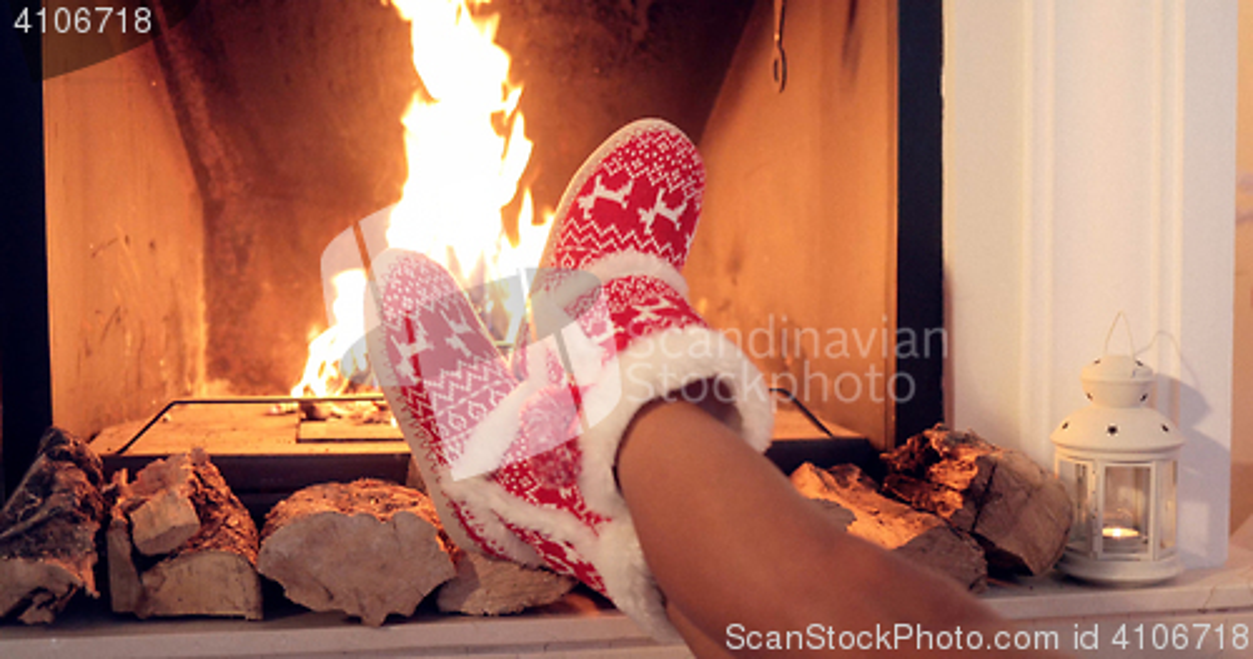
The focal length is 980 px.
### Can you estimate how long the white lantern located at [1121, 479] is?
Estimated 0.181 meters.

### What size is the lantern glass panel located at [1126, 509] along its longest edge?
Around 0.072 meters long.

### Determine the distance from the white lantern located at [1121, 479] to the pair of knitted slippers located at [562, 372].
Approximately 0.493 meters.

